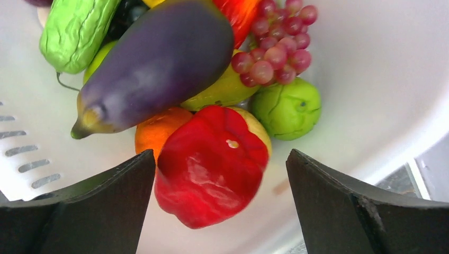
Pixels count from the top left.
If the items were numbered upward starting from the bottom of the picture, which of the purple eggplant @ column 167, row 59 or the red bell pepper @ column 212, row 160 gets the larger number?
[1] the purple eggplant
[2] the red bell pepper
1
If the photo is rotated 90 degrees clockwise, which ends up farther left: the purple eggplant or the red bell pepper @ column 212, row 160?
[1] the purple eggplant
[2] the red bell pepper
2
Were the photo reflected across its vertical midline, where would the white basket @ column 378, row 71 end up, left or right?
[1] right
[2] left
2
